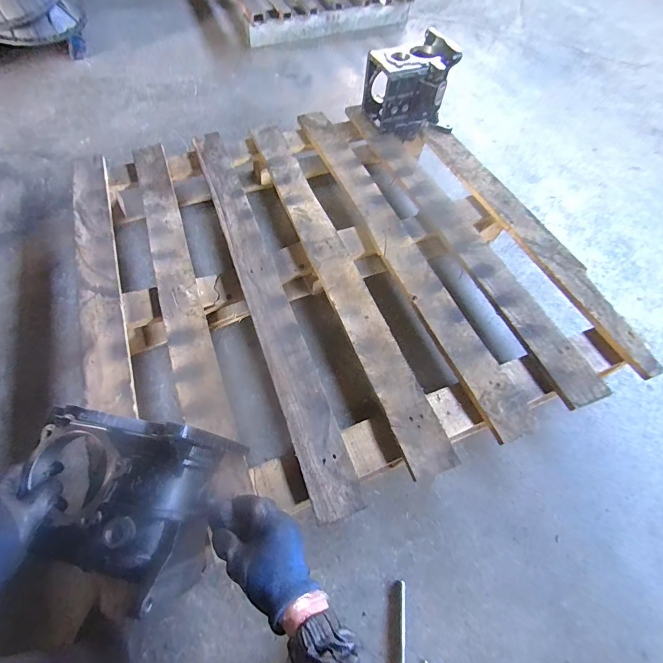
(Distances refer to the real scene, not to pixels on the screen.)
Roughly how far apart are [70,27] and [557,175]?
2148mm

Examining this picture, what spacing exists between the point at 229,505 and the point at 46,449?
0.24 metres

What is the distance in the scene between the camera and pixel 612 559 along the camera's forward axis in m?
0.67

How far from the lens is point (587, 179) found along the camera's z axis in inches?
53.52

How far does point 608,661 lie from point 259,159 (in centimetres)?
135.2

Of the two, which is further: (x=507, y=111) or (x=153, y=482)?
(x=507, y=111)

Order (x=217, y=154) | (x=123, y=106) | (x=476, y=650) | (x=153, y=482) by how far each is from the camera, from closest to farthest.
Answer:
(x=153, y=482)
(x=476, y=650)
(x=217, y=154)
(x=123, y=106)

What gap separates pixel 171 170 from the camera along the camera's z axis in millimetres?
1033

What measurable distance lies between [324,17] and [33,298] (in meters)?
1.95

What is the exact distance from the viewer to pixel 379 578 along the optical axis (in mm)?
631

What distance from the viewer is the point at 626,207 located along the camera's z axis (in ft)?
4.24

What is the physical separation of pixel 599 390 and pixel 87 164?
139.2cm

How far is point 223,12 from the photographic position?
205.3cm

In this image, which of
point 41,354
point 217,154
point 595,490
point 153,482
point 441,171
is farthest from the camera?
point 441,171

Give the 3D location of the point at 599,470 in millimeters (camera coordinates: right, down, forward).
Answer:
(563, 295, 771)

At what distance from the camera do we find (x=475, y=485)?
0.73 metres

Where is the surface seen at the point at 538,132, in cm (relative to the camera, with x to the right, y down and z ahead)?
(85.0, -82.3, 153.3)

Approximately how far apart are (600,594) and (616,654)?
0.08 meters

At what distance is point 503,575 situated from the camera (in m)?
0.65

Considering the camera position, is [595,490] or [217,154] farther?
[217,154]

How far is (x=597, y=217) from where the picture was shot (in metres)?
1.24

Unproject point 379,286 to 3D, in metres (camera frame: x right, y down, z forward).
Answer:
(0.128, -0.121, 0.984)
